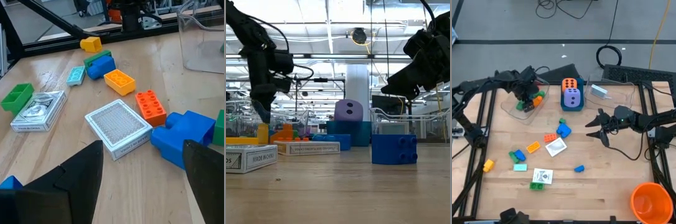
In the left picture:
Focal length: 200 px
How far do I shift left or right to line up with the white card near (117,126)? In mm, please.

Approximately 19 mm left.

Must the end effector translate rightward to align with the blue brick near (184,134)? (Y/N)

Y

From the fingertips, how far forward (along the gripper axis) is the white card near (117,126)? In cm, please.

16.3 cm or so.

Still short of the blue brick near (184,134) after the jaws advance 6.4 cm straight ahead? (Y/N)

Y

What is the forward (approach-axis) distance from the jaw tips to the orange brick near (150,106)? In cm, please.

Around 18.9 cm to go.

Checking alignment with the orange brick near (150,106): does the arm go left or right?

Right, as far as I can tell.

